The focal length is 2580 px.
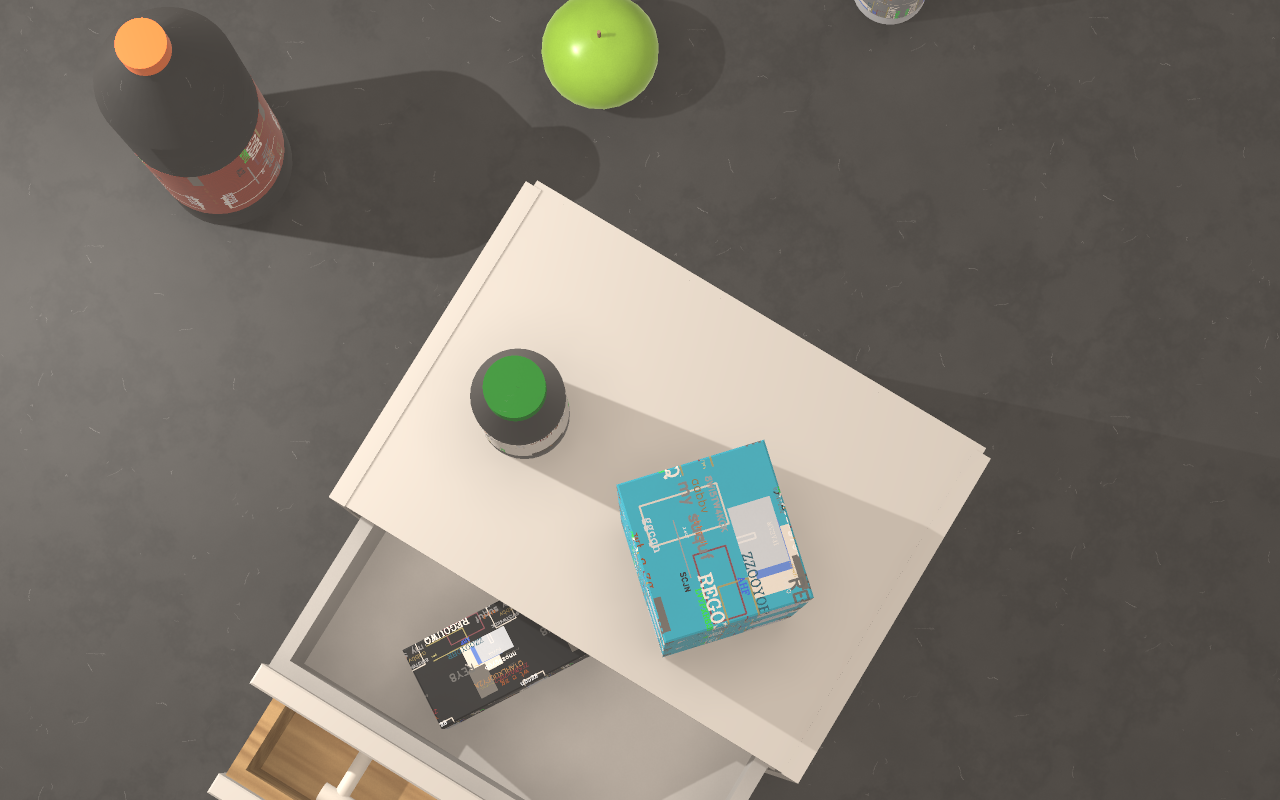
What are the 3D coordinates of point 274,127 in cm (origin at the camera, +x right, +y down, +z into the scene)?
(-24.0, -17.9, 169.8)

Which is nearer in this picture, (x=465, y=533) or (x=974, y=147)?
(x=465, y=533)

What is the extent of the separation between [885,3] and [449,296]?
357 millimetres

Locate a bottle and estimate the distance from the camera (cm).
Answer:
[520, 403], 122.4 cm

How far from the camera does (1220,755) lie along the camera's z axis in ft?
5.668

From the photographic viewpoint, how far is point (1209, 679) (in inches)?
68.28

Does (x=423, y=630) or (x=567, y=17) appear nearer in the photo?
(x=423, y=630)

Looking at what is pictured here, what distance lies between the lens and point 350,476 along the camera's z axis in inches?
52.23

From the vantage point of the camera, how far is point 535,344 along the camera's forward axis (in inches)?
52.58

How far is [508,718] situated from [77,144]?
2.015ft

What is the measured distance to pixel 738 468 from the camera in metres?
1.124

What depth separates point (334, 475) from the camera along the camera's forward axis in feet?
5.755

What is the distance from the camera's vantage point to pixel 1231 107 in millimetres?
1785

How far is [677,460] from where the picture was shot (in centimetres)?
132.8

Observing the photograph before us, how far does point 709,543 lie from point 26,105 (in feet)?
2.791

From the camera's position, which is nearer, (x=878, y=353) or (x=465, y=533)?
(x=465, y=533)

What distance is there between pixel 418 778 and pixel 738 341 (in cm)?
27.8

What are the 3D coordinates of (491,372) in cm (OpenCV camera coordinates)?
(-7.0, -1.3, 122.6)
